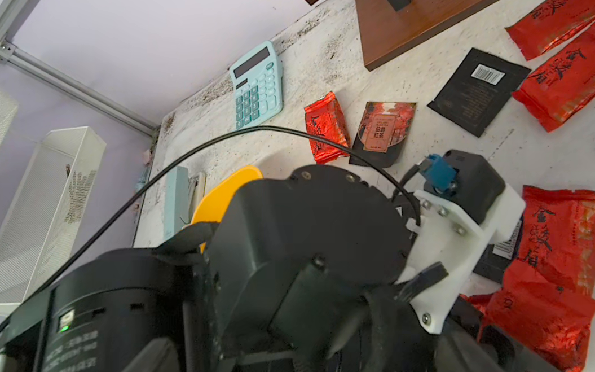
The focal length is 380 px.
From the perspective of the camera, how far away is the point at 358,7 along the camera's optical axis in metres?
0.595

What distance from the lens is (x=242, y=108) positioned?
0.725m

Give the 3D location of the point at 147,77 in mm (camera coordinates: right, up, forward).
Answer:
(-358, 247, 893)

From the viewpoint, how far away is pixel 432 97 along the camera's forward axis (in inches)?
18.40

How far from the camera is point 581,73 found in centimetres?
35.1

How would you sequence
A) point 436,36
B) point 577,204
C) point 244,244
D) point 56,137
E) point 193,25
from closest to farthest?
point 244,244 < point 577,204 < point 436,36 < point 193,25 < point 56,137

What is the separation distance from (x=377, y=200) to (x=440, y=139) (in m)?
0.317

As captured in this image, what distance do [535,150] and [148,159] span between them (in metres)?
0.917

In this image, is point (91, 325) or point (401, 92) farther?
point (401, 92)

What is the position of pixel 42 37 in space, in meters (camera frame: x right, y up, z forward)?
(-0.549, 0.300, 0.798)

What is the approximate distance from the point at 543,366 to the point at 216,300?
191 millimetres

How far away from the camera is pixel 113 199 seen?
3.132 ft

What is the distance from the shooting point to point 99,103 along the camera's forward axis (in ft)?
3.151

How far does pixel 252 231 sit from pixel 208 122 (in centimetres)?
74.3

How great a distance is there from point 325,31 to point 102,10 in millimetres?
450

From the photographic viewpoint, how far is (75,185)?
0.756 m

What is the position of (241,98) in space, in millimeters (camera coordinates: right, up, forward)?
(-109, 163, 733)

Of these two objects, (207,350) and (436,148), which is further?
(436,148)

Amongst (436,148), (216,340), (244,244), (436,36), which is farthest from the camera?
(436,36)

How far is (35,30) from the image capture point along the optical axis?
2.566ft

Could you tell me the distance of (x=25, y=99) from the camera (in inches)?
33.52

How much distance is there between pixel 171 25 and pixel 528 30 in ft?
2.109

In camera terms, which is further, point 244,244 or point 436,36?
point 436,36
